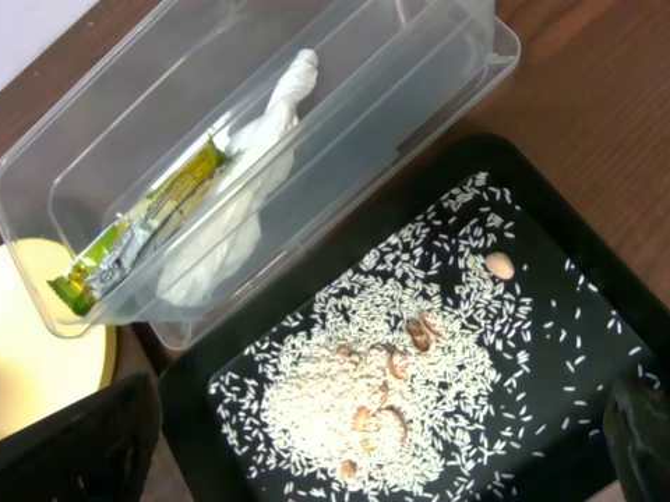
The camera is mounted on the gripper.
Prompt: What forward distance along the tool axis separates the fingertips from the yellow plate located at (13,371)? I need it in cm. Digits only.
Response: 21.0

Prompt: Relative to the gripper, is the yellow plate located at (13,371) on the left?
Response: yes

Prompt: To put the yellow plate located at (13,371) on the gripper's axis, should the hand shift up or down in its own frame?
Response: down

